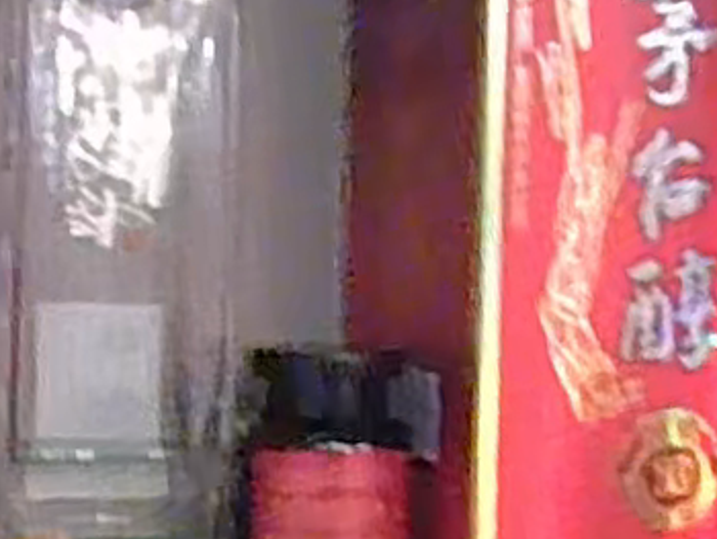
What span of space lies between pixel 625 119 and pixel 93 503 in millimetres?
205

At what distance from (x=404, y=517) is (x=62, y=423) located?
11.5 cm

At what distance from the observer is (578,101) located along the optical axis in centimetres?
39.5

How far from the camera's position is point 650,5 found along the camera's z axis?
0.404 m

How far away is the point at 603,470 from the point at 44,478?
0.175 m

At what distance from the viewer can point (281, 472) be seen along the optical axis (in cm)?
40.0

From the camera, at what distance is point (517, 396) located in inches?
15.39

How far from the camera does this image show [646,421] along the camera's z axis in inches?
15.87

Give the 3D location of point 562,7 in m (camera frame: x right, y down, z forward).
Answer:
(0.057, -0.073, 0.393)

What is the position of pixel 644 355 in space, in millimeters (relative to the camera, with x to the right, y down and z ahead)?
(81, 25, 403)

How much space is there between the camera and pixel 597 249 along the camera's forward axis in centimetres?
39.7

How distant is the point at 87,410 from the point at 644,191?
18.8 centimetres

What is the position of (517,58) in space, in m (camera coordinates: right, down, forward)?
(0.044, -0.059, 0.388)

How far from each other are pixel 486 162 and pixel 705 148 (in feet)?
0.223

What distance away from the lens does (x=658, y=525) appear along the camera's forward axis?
40.3cm

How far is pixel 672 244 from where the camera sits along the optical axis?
40.7cm

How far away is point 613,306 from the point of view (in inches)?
15.75
